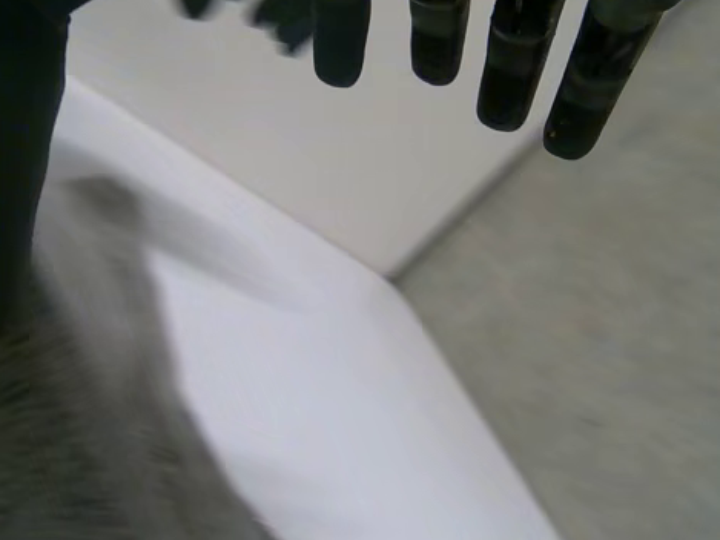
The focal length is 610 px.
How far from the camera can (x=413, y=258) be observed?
922mm

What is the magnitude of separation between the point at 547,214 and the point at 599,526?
15.21 inches

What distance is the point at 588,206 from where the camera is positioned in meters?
0.778

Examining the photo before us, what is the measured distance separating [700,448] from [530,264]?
0.957ft

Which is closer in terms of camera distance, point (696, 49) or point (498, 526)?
point (498, 526)

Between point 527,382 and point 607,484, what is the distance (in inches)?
5.67

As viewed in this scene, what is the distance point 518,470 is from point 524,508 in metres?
0.065

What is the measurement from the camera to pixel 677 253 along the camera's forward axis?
682mm

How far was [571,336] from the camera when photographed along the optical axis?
72.0 centimetres

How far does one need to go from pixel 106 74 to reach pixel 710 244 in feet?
2.129

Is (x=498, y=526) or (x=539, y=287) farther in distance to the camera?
(x=539, y=287)

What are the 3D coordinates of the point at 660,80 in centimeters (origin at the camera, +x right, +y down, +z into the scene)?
(37.4, -23.6, 78.6)

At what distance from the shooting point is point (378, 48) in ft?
2.263

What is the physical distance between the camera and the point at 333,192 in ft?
2.591

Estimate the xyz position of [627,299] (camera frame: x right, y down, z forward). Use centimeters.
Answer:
(29.8, 3.4, 69.6)

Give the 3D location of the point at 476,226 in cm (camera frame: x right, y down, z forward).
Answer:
(16.5, -6.2, 87.9)

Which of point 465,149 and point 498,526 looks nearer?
point 498,526

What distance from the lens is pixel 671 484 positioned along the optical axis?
592 mm

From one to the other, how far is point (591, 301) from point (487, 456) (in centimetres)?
21.9

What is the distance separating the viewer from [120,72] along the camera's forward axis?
0.594 meters

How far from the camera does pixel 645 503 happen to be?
1.961 ft
